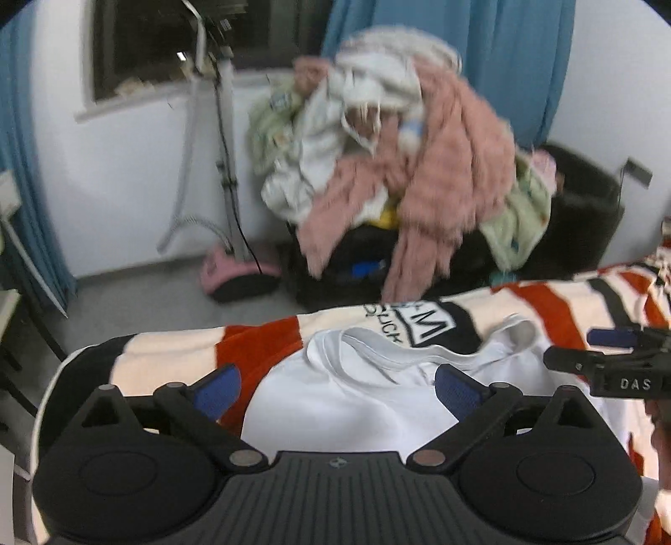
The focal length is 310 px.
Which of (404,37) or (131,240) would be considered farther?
(131,240)

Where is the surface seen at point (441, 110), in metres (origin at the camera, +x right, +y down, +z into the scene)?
(0.261, -0.463, 0.672)

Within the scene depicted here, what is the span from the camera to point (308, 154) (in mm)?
772

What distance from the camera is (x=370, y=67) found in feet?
2.072

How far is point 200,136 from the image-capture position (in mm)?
836

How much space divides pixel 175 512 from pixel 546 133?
6.439 feet

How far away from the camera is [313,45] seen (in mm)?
957

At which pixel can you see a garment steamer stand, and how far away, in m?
(226, 176), 0.874 m

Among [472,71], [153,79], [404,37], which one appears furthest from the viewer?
[472,71]

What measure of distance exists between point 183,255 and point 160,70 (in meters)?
0.797

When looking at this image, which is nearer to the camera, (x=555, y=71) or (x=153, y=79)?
(x=153, y=79)

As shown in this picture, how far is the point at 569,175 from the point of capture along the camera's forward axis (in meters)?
1.225

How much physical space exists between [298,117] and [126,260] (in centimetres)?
93.9

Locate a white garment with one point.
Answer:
(356,403)

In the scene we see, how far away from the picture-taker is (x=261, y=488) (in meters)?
0.051

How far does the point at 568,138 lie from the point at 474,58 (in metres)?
0.836

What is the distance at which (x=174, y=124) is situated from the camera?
0.880m

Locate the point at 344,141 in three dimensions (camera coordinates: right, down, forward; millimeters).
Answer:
(12, -386, 738)

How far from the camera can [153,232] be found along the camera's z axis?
1.097 meters
